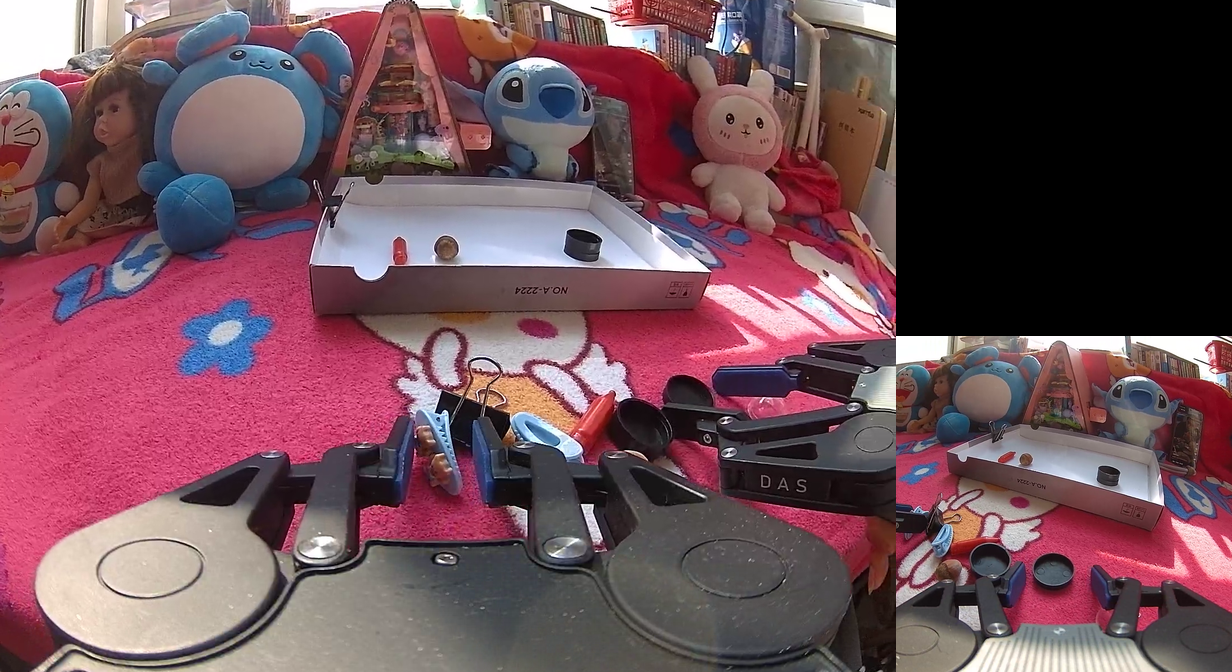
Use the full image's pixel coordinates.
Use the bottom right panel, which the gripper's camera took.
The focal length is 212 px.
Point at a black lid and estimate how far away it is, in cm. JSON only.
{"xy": [1053, 570], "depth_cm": 16.0}
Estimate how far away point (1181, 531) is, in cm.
22.8
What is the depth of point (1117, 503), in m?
0.221
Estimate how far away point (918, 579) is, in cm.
13.9
